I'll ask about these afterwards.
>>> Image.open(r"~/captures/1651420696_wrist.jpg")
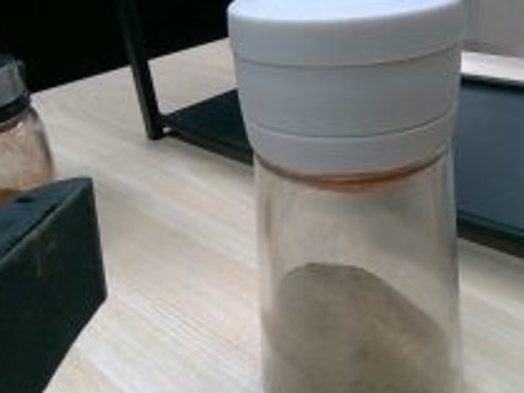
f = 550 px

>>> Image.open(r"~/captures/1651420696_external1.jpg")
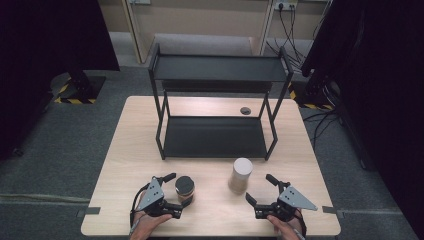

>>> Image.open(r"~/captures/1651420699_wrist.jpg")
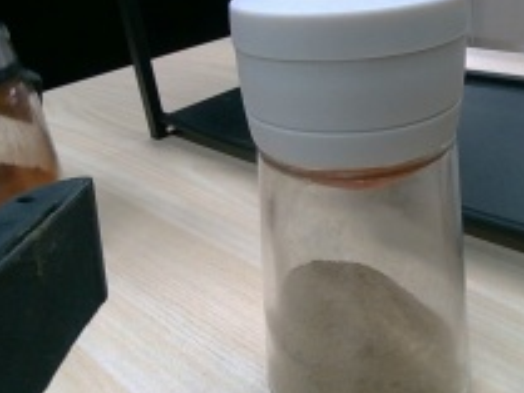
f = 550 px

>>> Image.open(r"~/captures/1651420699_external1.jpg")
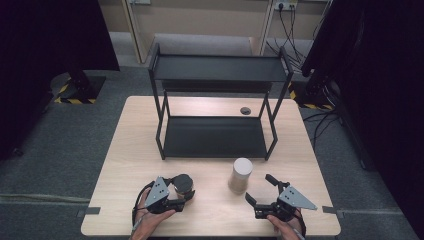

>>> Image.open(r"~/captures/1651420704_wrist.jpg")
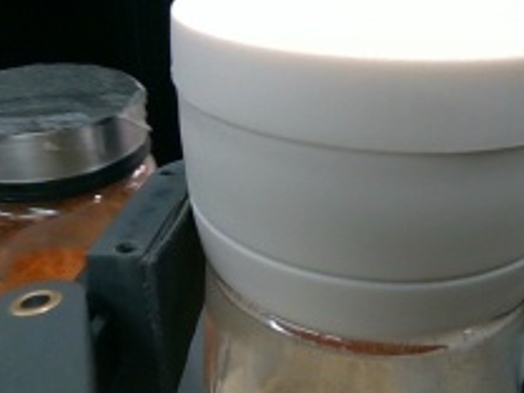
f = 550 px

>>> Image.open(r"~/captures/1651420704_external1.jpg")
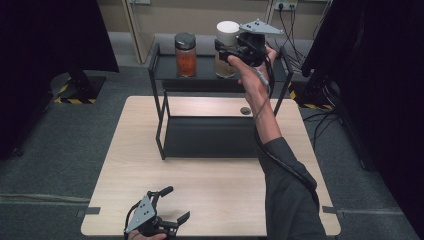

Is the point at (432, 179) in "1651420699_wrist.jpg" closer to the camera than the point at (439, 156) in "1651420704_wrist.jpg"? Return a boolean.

False

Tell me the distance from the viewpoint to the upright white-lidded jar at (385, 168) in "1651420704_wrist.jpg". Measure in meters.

Approximately 0.049 meters.

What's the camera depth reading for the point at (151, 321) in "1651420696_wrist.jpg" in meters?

Approximately 0.258 meters.

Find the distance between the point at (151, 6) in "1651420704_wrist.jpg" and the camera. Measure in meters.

Approximately 1.206 meters.

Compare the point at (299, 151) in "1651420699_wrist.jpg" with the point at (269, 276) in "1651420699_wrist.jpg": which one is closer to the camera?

The point at (299, 151) in "1651420699_wrist.jpg".

